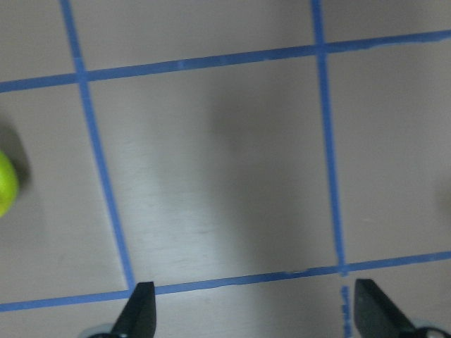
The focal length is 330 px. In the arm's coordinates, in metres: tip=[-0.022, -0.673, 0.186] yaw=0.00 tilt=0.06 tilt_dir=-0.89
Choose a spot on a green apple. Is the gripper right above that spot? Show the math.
Green apple: pixel (8, 177)
Going straight down, the gripper lands at: (233, 195)
Offset right in the picture ≈ -0.214 m
Offset up in the picture ≈ 0.032 m
Picture right, in the arm's axes = (cos(yaw), sin(yaw)) = (cos(0.00), sin(0.00)) = (1.000, 0.000)
Picture up, in the arm's axes = (-sin(yaw), cos(yaw)) = (0.000, 1.000)
Move = offset right × picture right + offset up × picture up = -0.214 × (1.000, 0.000) + 0.032 × (0.000, 1.000) = (-0.214, 0.032) m
Goal = tip + move = (-0.022, -0.673) + (-0.214, 0.032) = (-0.236, -0.641) m
Distance to move = √((-0.214)² + 0.032²) = 0.216 m
Lined up (within 0.02 m)? 0.216 ≥ 0.02, so no
